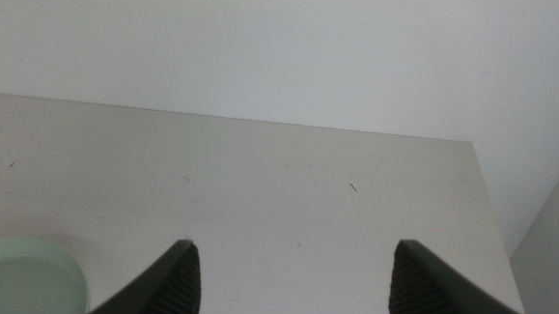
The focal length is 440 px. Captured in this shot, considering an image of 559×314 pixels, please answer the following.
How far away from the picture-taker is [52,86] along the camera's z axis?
0.664 m

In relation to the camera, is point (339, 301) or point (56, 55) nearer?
point (339, 301)

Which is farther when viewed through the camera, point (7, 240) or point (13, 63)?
point (13, 63)

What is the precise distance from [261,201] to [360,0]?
0.271 meters

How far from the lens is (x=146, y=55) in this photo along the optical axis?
0.609 m

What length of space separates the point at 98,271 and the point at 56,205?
120mm

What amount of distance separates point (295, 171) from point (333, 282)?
17.3 cm

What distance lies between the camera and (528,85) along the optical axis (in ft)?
1.899

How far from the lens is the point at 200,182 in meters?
0.558

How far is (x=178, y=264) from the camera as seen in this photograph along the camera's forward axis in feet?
0.319

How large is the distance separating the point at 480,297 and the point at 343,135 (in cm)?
56.3

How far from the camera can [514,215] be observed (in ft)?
2.442

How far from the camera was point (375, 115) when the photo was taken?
63.5cm

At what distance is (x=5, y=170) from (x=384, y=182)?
49.1 cm

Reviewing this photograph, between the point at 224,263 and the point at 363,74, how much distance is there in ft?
1.017

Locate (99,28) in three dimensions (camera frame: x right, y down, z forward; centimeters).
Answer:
(-24.4, -17.5, 58.9)

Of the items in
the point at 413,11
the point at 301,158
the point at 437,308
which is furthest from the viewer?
the point at 301,158

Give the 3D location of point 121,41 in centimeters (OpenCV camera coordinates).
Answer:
(-21.9, -16.0, 59.9)

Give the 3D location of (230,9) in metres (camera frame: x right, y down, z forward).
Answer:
(-0.062, -0.187, 0.550)

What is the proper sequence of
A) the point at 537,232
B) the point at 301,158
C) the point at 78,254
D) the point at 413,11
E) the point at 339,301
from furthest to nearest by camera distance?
the point at 537,232 → the point at 301,158 → the point at 413,11 → the point at 78,254 → the point at 339,301

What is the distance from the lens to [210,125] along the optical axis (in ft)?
2.139

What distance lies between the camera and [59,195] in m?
0.529

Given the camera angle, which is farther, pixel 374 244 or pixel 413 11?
pixel 413 11
